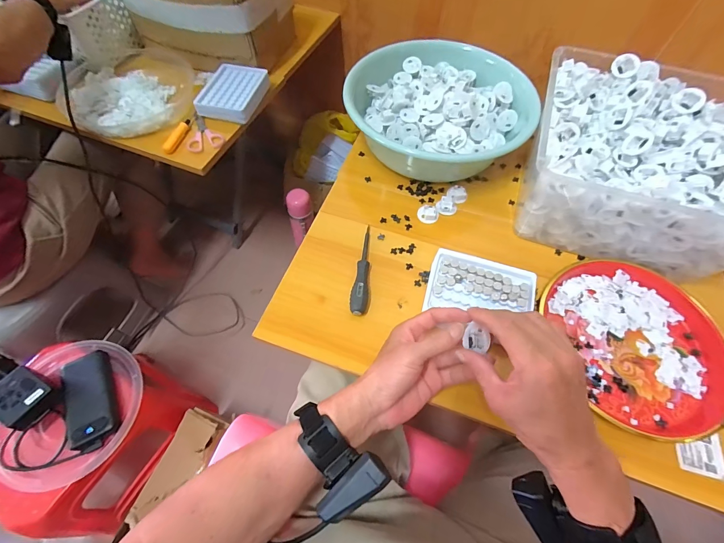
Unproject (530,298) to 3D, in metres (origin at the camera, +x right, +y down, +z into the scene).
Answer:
(0.210, 0.034, 0.419)

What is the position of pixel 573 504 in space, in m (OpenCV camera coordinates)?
(0.171, 0.188, 0.271)

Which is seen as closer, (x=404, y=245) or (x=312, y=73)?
(x=404, y=245)

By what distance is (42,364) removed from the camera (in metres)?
0.569

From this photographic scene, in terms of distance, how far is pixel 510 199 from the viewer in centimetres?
53.4

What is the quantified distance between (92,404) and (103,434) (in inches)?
2.00

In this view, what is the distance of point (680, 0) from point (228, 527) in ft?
3.145

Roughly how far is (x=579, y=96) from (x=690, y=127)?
0.129 meters

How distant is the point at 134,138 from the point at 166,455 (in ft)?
1.904

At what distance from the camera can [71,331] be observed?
913mm

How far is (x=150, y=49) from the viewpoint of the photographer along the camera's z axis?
63.9cm

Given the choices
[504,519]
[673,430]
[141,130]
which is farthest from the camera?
[141,130]

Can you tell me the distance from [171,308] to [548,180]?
0.912 m

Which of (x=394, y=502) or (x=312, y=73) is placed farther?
(x=312, y=73)

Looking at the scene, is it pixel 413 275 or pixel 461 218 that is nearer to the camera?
pixel 413 275

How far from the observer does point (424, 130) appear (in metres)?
0.519

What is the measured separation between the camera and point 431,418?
0.783 meters

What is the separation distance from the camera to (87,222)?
614mm

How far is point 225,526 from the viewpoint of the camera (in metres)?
0.280

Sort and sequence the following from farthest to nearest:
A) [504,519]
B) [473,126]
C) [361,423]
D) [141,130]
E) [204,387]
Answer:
[204,387] → [141,130] → [473,126] → [504,519] → [361,423]

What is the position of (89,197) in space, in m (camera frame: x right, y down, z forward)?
(-0.490, -0.132, 0.604)

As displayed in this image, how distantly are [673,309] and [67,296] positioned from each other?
990 millimetres

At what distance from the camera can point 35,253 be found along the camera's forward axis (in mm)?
546
